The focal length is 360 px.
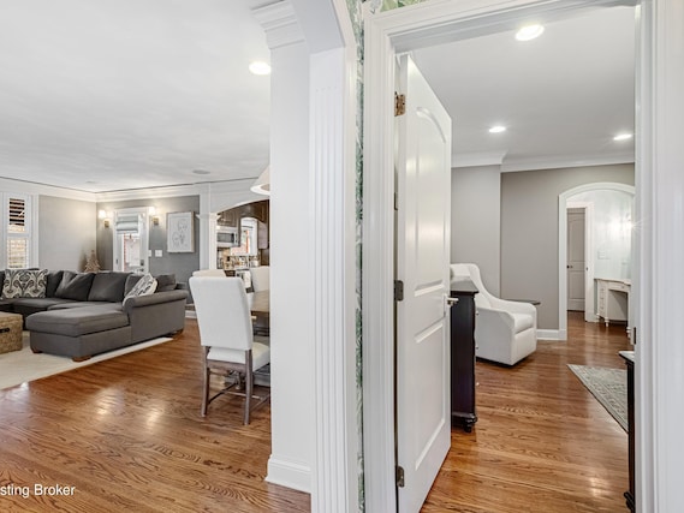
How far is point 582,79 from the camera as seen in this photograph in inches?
113

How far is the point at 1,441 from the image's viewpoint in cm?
220

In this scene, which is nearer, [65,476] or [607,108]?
[65,476]

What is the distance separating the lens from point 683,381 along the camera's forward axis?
1140mm

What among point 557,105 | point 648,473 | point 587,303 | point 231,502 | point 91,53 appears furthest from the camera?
point 587,303

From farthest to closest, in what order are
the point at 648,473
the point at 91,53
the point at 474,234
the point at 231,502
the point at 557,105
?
the point at 474,234, the point at 557,105, the point at 91,53, the point at 231,502, the point at 648,473

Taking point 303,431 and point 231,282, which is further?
point 231,282

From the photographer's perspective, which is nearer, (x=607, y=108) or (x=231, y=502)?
(x=231, y=502)

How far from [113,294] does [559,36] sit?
5886 mm

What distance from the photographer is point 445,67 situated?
263cm

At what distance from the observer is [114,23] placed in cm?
206

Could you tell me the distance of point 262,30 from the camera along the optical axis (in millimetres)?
2193

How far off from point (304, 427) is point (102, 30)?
8.46 ft

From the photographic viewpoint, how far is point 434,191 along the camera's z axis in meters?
1.85

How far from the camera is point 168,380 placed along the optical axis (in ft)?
11.1

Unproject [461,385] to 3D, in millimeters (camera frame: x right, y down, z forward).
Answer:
(795, 864, 2471)

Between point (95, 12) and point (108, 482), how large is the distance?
2.55m

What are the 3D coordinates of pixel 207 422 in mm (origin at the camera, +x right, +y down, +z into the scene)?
(-962, 1183, 2540)

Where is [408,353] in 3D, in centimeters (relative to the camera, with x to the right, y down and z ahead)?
(27, 40, 150)

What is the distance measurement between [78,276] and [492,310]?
5.93 meters

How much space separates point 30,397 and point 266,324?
2000mm

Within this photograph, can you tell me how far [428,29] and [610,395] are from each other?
3218mm

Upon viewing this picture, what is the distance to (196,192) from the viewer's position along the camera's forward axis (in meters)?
7.09
